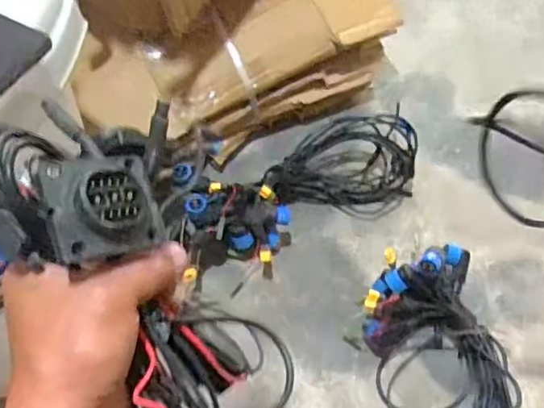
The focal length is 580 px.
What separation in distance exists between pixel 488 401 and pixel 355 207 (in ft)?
1.173

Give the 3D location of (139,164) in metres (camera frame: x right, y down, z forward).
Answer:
(-0.072, -0.021, 0.318)

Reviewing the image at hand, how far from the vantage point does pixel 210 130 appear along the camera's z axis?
964 millimetres

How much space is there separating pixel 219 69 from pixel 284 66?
114mm

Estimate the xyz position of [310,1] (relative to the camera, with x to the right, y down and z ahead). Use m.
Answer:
(0.064, -0.337, 0.967)

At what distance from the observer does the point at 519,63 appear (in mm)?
1156

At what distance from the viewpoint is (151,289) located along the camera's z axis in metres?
0.301

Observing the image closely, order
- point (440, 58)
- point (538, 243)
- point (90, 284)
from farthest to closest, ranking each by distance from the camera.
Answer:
point (440, 58) > point (538, 243) > point (90, 284)

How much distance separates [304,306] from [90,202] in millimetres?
645

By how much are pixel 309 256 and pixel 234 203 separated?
0.500 feet

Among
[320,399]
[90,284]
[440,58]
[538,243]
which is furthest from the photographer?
[440,58]

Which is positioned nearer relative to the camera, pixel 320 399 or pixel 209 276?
pixel 320 399

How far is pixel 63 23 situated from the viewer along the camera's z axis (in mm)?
479

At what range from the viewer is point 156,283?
0.305 meters

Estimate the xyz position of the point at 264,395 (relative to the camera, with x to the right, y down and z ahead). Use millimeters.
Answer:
(-10, 266, 810)

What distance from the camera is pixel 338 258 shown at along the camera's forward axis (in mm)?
925

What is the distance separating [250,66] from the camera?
3.209 ft

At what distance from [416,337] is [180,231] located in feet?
1.280

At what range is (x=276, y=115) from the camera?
1.025m

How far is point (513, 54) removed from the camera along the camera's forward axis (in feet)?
3.842

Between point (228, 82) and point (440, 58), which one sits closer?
point (228, 82)

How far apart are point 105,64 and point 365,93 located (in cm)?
46.7

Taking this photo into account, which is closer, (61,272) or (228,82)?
(61,272)
